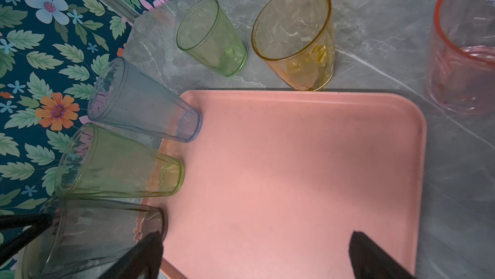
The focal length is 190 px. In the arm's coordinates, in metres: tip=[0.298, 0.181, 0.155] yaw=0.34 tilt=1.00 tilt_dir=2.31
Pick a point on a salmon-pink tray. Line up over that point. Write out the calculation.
Salmon-pink tray: pixel (304, 166)
Where the gripper would land: (320, 231)
Offset right in the image: about -0.010 m
Offset up in the image: about 0.065 m
Image right, in the arm's axes = (cos(yaw), sin(yaw)) = (cos(0.34), sin(0.34)) = (0.943, 0.333)
Image up, in the arm's axes = (-sin(yaw), cos(yaw)) = (-0.333, 0.943)
Move = offset right * image right + offset up * image up = -0.010 * (0.943, 0.333) + 0.065 * (-0.333, 0.943) = (-0.031, 0.058) m
New position = tip + move = (0.298, 0.181) + (-0.031, 0.058) = (0.267, 0.239) m
Distance to move = sqrt((-0.031)^2 + 0.058^2) = 0.066 m
Already lined up (within 0.02 m)? 0.066 >= 0.02, so no
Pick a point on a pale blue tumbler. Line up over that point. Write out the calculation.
Pale blue tumbler: pixel (133, 103)
Where the gripper would land: (320, 231)
Offset right in the image: about -0.176 m
Offset up in the image: about 0.134 m
Image right, in the arm's axes = (cos(yaw), sin(yaw)) = (cos(0.34), sin(0.34)) = (0.943, 0.333)
Image up, in the arm's axes = (-sin(yaw), cos(yaw)) = (-0.333, 0.943)
Move = offset right * image right + offset up * image up = -0.176 * (0.943, 0.333) + 0.134 * (-0.333, 0.943) = (-0.211, 0.068) m
New position = tip + move = (0.298, 0.181) + (-0.211, 0.068) = (0.087, 0.249) m
Distance to move = sqrt((-0.211)^2 + 0.068^2) = 0.222 m
Already lined up (within 0.02 m)? 0.222 >= 0.02, so no
